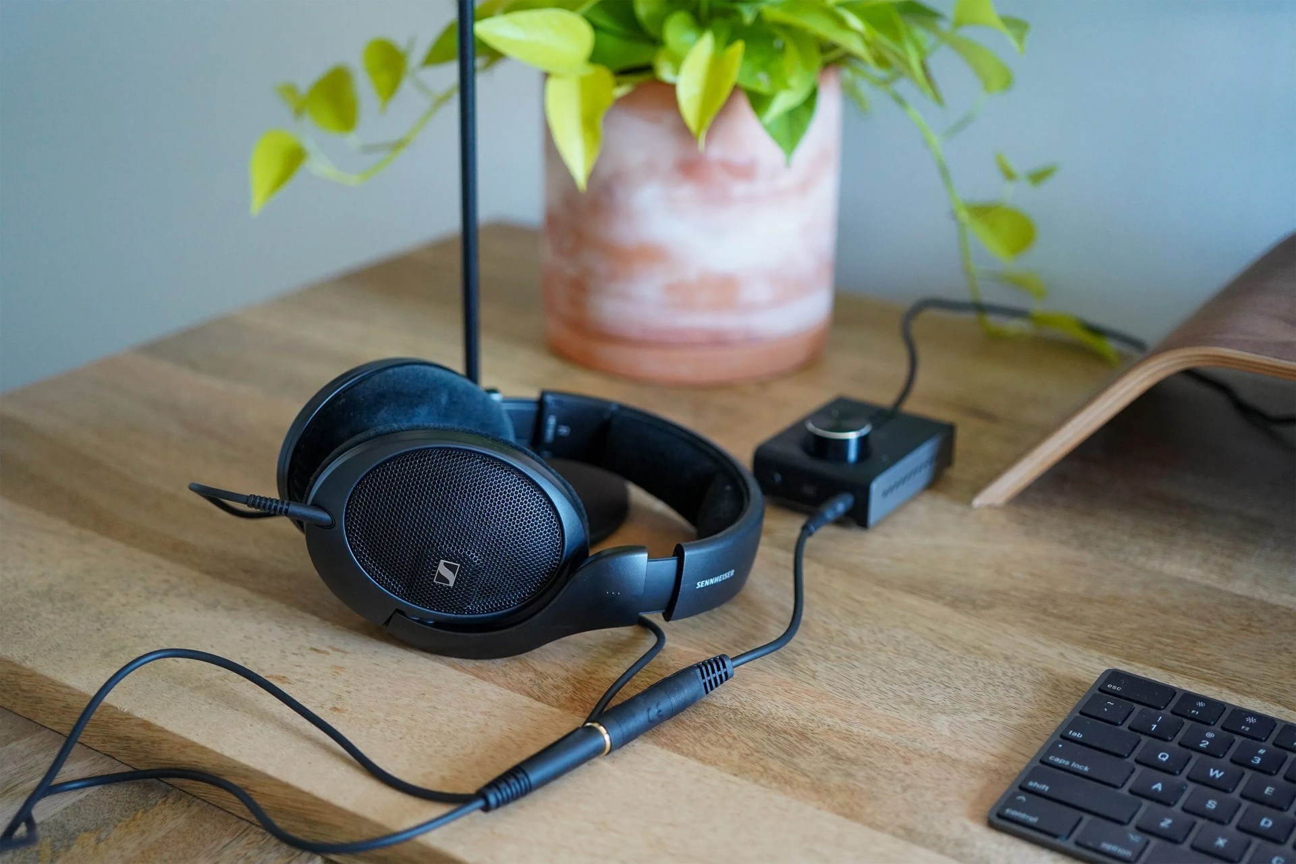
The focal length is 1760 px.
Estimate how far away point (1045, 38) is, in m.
0.925
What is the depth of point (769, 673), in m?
0.637
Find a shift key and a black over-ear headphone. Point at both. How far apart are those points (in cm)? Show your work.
Shift key: pixel (1081, 794), depth ≈ 57.1 cm
Black over-ear headphone: pixel (501, 509), depth ≈ 61.2 cm
Gap across the image ≈ 21.2 cm
Depth gap = 61.2 - 57.1 = 4.1 cm
Distance = sqrt(gap across the image^2 + depth gap^2) = sqrt(21.2^2 + 4.1^2) = 21.6 cm
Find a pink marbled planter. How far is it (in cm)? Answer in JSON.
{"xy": [694, 245], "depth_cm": 84.5}
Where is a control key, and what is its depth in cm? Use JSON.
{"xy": [1039, 815], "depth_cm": 56.1}
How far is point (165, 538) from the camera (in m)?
0.723
